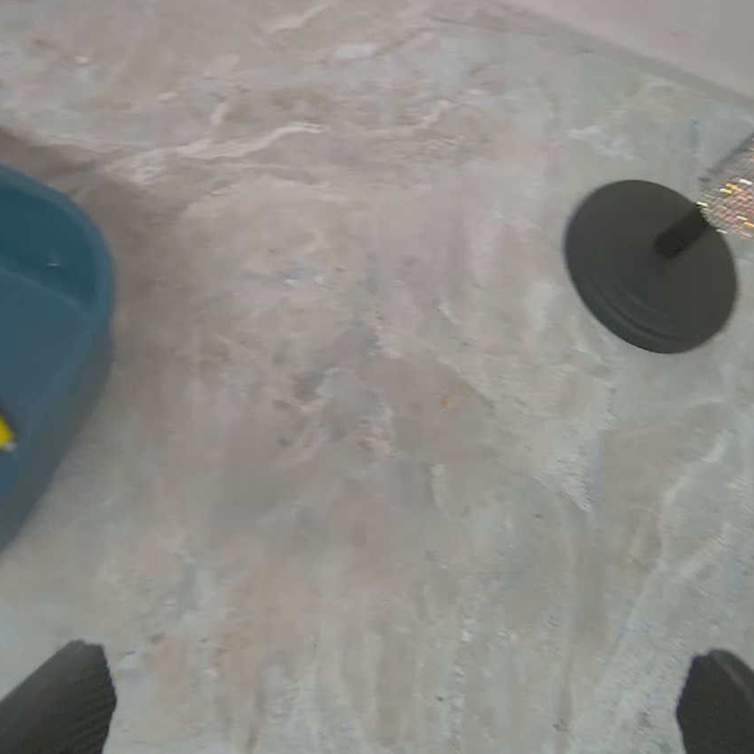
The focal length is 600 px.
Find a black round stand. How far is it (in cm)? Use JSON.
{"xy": [648, 259], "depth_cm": 37.8}
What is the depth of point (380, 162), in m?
0.389
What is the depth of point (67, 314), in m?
0.299
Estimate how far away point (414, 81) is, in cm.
42.5
